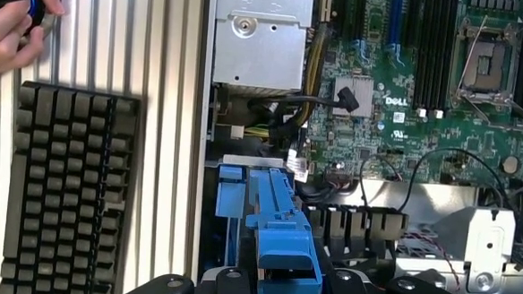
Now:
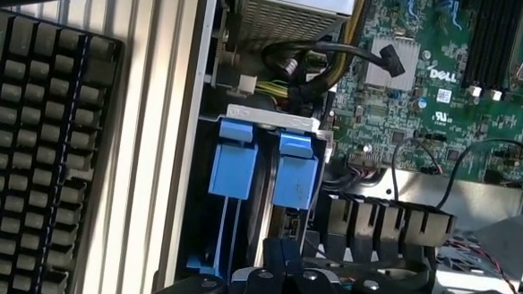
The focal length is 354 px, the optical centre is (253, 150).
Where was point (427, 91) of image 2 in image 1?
[385, 115]
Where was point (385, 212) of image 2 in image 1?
[352, 217]
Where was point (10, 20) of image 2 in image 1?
[54, 93]
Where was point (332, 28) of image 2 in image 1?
[293, 91]
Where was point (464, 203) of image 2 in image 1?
[428, 202]
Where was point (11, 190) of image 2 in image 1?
[63, 223]
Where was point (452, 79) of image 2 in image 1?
[404, 103]
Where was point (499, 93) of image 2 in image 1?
[441, 112]
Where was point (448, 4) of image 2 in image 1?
[392, 46]
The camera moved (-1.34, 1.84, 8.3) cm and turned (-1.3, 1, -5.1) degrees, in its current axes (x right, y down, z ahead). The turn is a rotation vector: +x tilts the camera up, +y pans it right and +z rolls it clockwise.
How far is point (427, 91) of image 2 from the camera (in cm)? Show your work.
Same point in image 1: (385, 115)
Lens distortion: small
Without the rotation = (385, 115) rotated by (1.3, -1, 5.1) degrees = (381, 119)
Shift in x = 381 - 427 = -46 px
Pixels from centre = 381 - 253 = 128 px
Depth = (focal length * move right - pixels from centre * move ahead) / shift = (354 * (-1.34) - 128 * 8.3) / (-46) = (-474.36 - 1062.4) / (-46) = -1536.76 / (-46) = 33.4 cm
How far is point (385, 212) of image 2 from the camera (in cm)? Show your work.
Same point in image 1: (352, 217)
Lens distortion: small
Without the rotation = (352, 217) rotated by (1.3, -1, 5.1) degrees = (339, 217)
Shift in x = 339 - 385 = -46 px
Pixels from centre = 339 - 253 = 86 px
Depth = (focal length * move right - pixels from centre * move ahead) / shift = (354 * (-1.34) - 86 * 8.3) / (-46) = (-474.36 - 713.8) / (-46) = -1188.16 / (-46) = 25.8 cm
